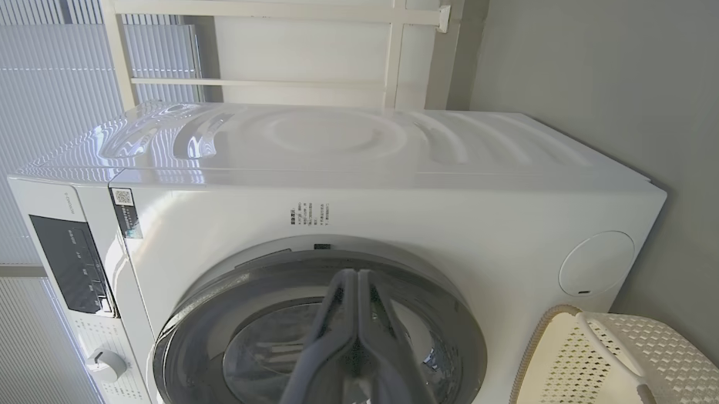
- Estimate the distance from the camera to the spot at pixel (x=561, y=364). Measure in cm. Number only.
= 56.4
- Identify the one closer to the camera: the spot at pixel (x=652, y=382) or the spot at pixel (x=454, y=30).
= spot at pixel (x=652, y=382)
- Along the optical axis, what's the offset from the spot at pixel (x=377, y=16) to the spot at pixel (x=68, y=359)? Measure in cm. Number only.
= 46.6
- i need the depth for the spot at pixel (x=65, y=158)
Measure in cm. Number only.
= 46.0
- distance camera the spot at pixel (x=196, y=293)
Measure in cm. Number only.
= 43.8
